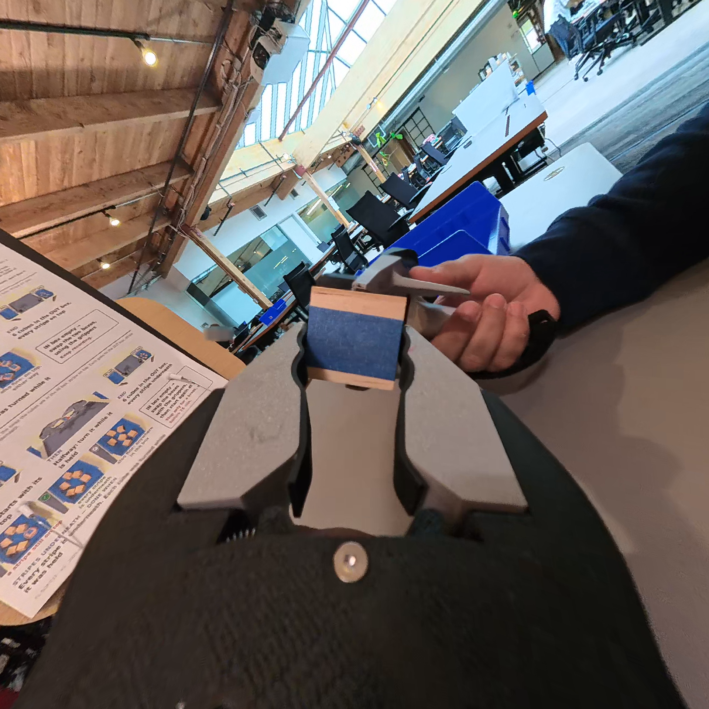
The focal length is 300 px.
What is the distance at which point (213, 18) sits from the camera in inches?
129.03

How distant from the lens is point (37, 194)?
3362 millimetres

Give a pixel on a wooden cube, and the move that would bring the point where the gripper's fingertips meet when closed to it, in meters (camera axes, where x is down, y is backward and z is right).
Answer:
[352,341], offset (0.009, 0.030, 0.000)

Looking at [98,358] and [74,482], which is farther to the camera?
[98,358]

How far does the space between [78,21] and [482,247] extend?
13.151 feet

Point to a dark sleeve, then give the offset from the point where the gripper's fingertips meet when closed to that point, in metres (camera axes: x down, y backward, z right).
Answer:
(633,238), offset (-0.073, -0.070, 0.209)

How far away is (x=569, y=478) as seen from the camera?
0.07 m

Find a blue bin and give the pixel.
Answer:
(460, 226)

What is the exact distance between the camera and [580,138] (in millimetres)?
2926

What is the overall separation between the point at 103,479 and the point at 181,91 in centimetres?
516.4

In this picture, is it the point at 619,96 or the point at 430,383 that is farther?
the point at 619,96

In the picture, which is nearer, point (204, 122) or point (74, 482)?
point (74, 482)

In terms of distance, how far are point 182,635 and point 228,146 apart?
579.9 centimetres

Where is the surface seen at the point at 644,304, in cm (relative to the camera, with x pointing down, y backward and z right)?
(-3.8, -22.5, 22.0)

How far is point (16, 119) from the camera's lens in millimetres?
2425

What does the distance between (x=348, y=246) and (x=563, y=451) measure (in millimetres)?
4285

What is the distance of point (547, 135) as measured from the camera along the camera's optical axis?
3713mm

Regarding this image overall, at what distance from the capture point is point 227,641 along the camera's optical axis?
4.1 centimetres

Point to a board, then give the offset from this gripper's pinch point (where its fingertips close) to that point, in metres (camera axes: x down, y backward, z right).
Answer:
[76,422], offset (0.095, -0.197, -0.326)

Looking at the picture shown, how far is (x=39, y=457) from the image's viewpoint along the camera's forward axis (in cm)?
32.2

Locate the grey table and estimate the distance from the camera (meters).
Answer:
(614, 422), 0.180 meters

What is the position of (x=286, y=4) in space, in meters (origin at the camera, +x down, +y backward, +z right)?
(-3.795, -3.230, -0.736)
